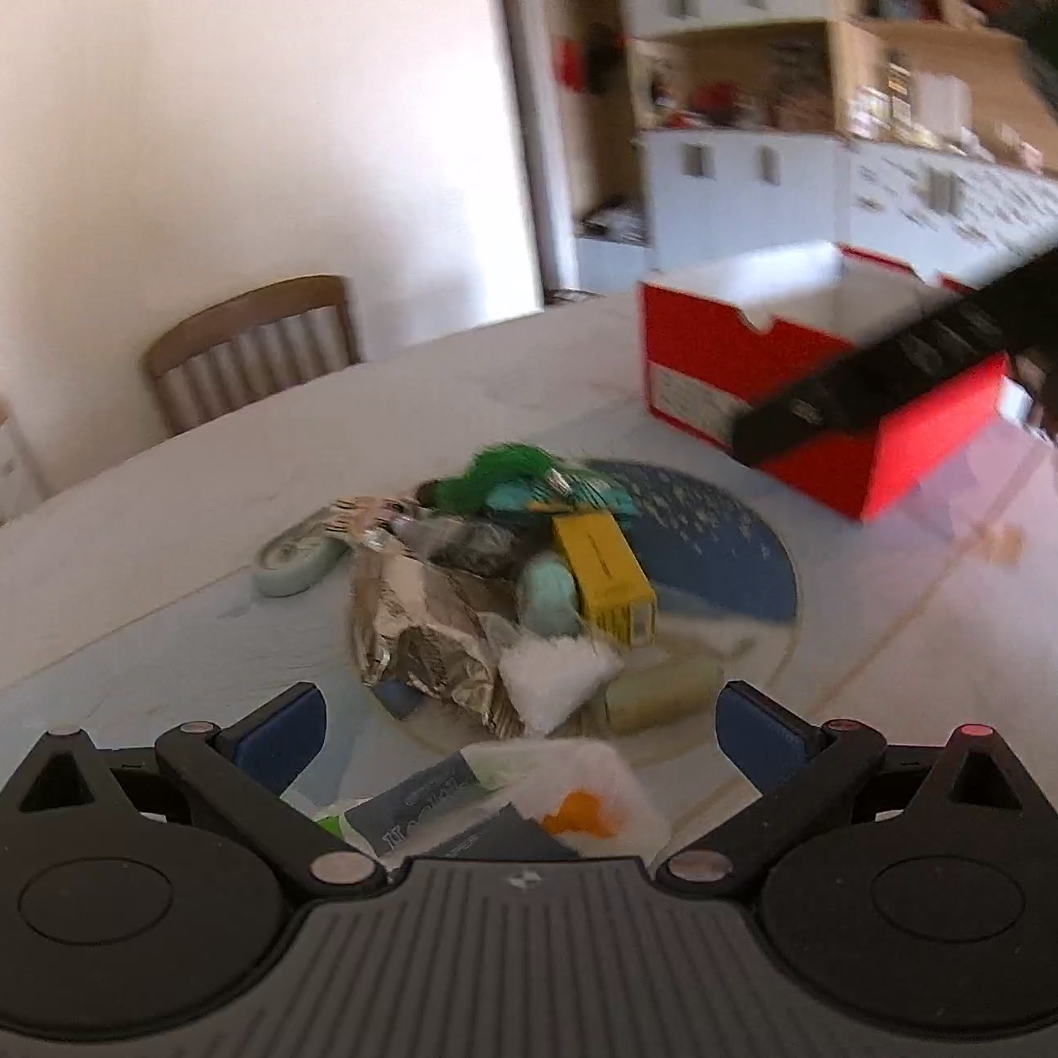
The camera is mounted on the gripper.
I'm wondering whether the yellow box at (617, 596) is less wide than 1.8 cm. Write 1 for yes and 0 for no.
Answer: 0
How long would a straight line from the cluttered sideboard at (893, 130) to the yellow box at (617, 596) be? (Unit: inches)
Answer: The segment joining the cluttered sideboard at (893, 130) and the yellow box at (617, 596) has a length of 86.9 in.
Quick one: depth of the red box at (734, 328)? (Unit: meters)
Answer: Measured from the camera, the red box at (734, 328) is 0.355 m away.
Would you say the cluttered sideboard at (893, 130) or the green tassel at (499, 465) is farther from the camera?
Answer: As for the cluttered sideboard at (893, 130) and the green tassel at (499, 465), the farther away is the cluttered sideboard.
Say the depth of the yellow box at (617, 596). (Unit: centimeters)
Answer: The estimated depth of the yellow box at (617, 596) from the camera is 26.9 cm.
